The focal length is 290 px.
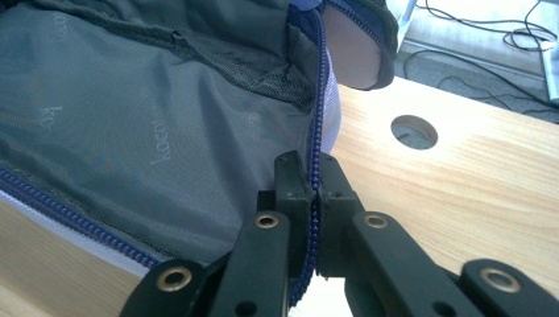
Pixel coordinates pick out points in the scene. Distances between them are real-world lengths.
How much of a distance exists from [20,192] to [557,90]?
76.10 inches

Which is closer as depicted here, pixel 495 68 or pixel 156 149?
pixel 156 149

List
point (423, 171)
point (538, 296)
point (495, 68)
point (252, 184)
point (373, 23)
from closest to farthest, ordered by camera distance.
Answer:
point (538, 296) → point (252, 184) → point (373, 23) → point (423, 171) → point (495, 68)

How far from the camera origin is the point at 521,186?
270mm

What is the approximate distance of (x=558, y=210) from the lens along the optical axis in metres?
0.256

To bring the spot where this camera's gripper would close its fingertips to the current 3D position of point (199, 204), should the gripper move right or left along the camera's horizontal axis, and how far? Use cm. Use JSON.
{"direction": "left", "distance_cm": 3.6}

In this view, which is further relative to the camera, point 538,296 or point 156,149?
point 156,149

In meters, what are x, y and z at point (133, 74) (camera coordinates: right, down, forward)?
(-0.069, -0.040, 0.136)

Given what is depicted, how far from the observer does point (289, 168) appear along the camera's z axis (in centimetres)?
9.1

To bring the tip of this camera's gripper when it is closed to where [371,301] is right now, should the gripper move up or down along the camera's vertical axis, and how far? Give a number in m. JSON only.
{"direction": "down", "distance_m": 0.025}

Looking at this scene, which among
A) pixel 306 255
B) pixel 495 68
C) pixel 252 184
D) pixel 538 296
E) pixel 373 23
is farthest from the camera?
pixel 495 68

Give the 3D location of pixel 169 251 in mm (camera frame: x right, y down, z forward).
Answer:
(-35, 30, 92)

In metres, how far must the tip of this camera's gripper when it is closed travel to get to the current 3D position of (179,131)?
0.052

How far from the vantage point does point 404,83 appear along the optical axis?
35.4 cm

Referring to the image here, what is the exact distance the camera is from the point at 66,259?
21.6 centimetres

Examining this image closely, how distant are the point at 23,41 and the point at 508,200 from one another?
0.372 meters

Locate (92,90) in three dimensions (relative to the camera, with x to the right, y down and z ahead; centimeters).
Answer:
(-8.3, -3.0, 12.7)

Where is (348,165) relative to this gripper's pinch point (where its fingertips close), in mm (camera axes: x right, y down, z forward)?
(59, 1, 165)

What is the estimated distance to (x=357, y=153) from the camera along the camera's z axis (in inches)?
11.27

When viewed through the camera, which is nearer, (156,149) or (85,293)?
(156,149)

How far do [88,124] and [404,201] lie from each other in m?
0.242

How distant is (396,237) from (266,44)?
0.116 metres

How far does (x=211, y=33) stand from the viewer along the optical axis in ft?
0.504

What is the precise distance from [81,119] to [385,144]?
0.261 m

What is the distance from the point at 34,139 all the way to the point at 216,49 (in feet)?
0.295

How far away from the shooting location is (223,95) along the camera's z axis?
0.134m

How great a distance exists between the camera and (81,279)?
208mm
